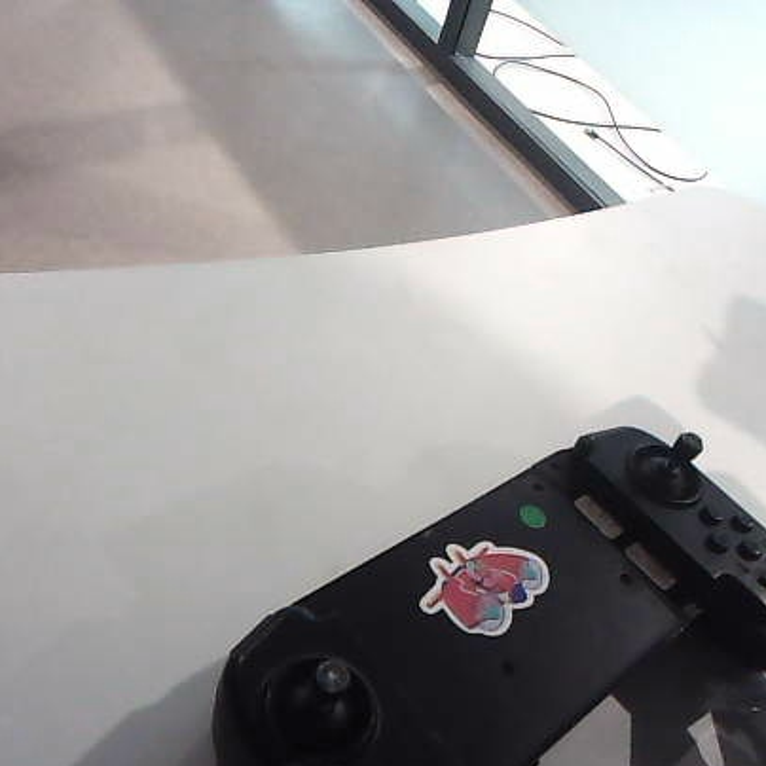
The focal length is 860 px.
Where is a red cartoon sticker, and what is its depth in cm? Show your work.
Location: (484, 583)
Endpoints: (437, 577), (533, 600)
Apparent size = √((533 - 437)² + (600 - 577)²) = 99 px
Physical size ≈ 3.5 cm
Distance from the camera = focal length · physical size / apparent size = 860 · 3.5 / 99 = 30.4 cm
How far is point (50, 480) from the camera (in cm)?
30.7
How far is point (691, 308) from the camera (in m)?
0.513
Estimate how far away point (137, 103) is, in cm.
178.3
